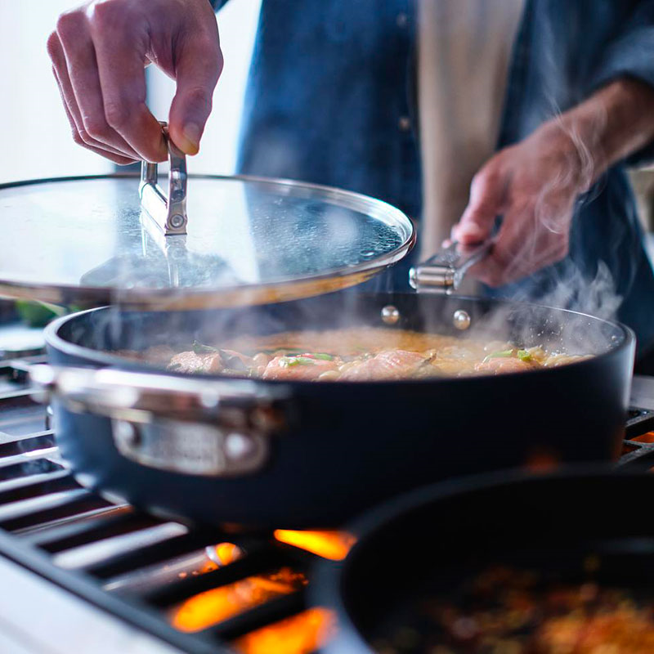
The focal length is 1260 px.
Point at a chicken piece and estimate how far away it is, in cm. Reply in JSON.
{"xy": [386, 366], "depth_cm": 70.9}
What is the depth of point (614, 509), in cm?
52.4
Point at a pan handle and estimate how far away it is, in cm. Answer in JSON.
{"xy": [176, 416], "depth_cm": 53.9}
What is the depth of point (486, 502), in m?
0.504
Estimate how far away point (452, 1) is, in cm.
104.3
